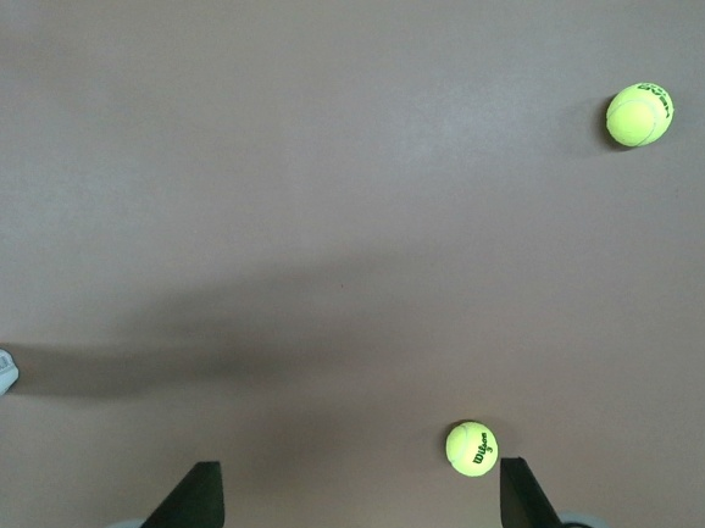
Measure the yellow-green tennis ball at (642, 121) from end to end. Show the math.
Physical size ~ 6.5 cm
Edges: (626, 88), (652, 140)
Apparent size = sqrt((652 - 626)**2 + (140 - 88)**2) = 58 px
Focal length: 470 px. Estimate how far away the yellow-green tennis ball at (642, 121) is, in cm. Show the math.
Depth = focal length * physical size / apparent size = 470 * 6.5 / 58 = 52.7 cm
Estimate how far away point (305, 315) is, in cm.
62.7
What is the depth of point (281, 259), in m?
0.609
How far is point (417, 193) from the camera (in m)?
0.588
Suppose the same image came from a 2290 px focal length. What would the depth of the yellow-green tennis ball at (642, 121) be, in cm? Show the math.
Depth = focal length * physical size / apparent size = 2290 * 6.5 / 58 = 256.6 cm
